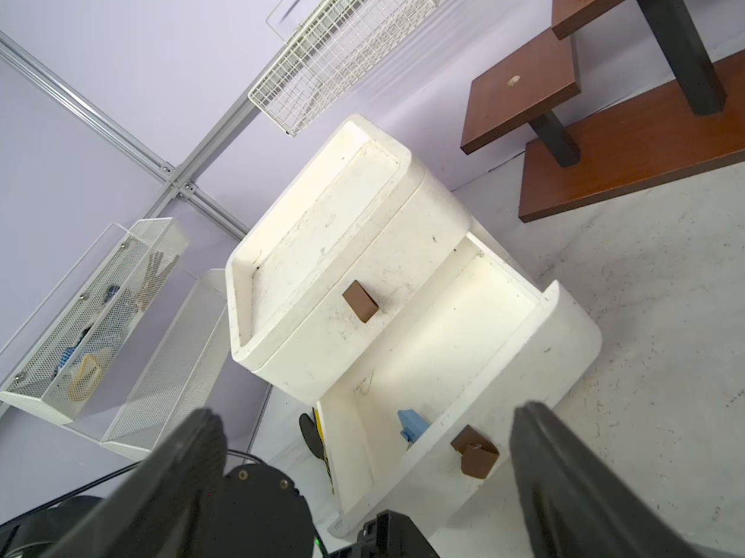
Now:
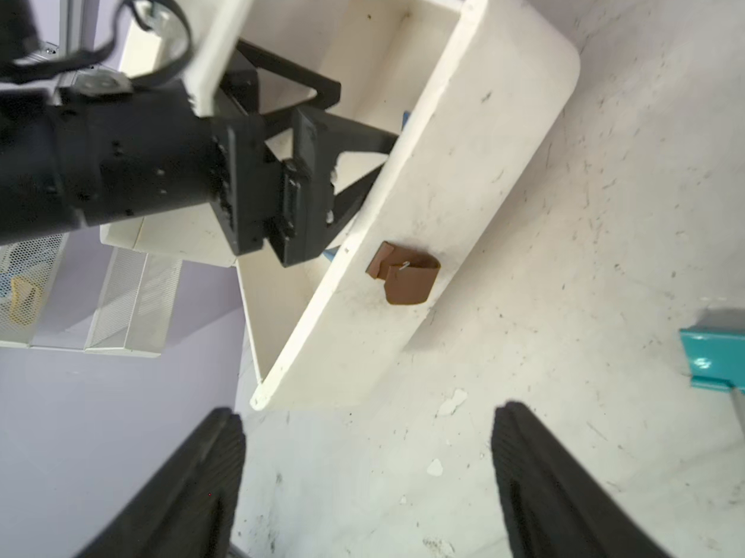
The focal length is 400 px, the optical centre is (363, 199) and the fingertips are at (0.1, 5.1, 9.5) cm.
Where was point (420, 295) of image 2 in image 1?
[483, 472]
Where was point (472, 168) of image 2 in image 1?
[531, 390]
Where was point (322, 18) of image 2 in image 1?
[435, 254]
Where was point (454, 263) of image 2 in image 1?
[507, 454]
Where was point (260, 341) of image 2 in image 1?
[340, 477]
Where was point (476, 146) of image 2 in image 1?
[536, 376]
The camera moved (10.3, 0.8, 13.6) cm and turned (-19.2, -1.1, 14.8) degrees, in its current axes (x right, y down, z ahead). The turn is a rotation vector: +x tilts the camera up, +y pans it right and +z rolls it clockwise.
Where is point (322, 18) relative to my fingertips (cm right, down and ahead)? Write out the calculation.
Match in image 1: (435, 254)
Lens distortion: small
Without the rotation = (435, 254) rotated by (19.2, 1.1, -14.8) degrees = (439, 98)
Shift in x = 439 - 322 = 117 px
Pixels from centre = 439 - 363 = 76 px
Depth = (focal length × move right - pixels from centre × move ahead) / shift = (400 × 10.3 - 76 × 13.6) / 117 = (4120 - 1033.6) / 117 = 3086.4 / 117 = 26.4 cm
Right of the camera ≈ -2.7 cm
Down from the camera ≈ -11.1 cm
Offset = (right, down, depth) - fingertips = (-2.7, -11.1, 26.4) - (0.1, 5.1, 9.5) = (-2.8, -16.2, 16.9) cm
Between the fingers? no
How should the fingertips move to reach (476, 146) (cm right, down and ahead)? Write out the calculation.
Match in image 1: (536, 376)
Lens distortion: small
Without the rotation = (536, 376) rotated by (19.2, 1.1, -14.8) degrees = (554, 187)
Shift in x = 554 - 476 = 78 px
Pixels from centre = 554 - 363 = 191 px
Depth = (focal length × move right - pixels from centre × move ahead) / shift = (400 × 10.3 - 191 × 13.6) / 78 = (4120 - 2597.6) / 78 = 1522.4 / 78 = 19.5 cm
Right of the camera ≈ 5.5 cm
Down from the camera ≈ -2.4 cm
Offset = (right, down, depth) - fingertips = (5.5, -2.4, 19.5) - (0.1, 5.1, 9.5) = (5.4, -7.5, 10.0) cm
Between the fingers? no
